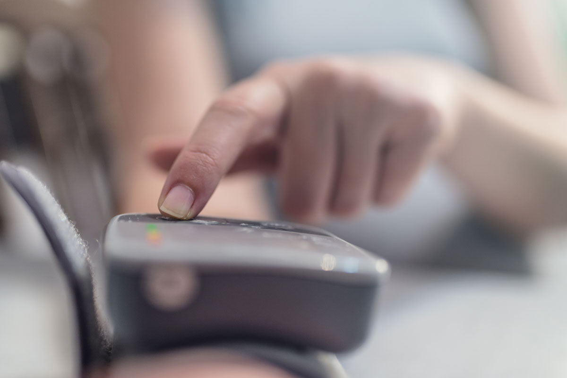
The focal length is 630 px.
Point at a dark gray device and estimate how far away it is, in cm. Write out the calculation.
Position in the image: (237, 284)
Edge pixels: (110, 275), (375, 293)
Span in the image = sqrt((375 - 110)^2 + (293 - 275)^2) = 266 px
Physical span: about 6.3 cm
Distance from the camera = focal length * physical span / span in the image = 630 * 6.3 / 266 = 14.9 cm
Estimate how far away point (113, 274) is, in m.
0.140
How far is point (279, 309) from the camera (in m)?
0.151
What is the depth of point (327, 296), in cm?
15.1
